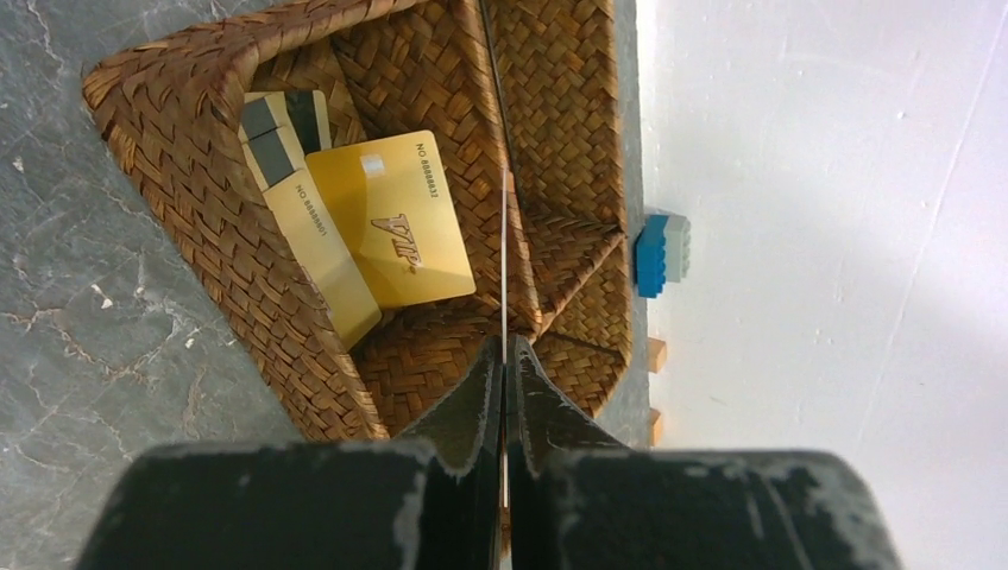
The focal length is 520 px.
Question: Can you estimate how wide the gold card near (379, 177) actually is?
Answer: 5.2 cm

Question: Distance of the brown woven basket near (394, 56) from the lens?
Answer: 19.6 cm

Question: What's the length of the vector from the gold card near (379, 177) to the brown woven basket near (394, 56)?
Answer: 4.8 cm

